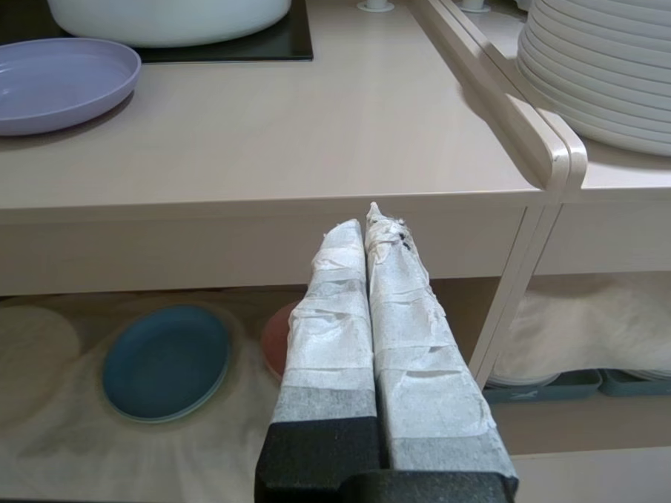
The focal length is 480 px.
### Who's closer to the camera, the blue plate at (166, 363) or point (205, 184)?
point (205, 184)

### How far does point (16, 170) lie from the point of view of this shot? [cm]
36.5

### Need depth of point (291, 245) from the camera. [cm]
37.5

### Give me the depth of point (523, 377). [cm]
68.2

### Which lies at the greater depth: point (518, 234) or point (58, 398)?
point (58, 398)

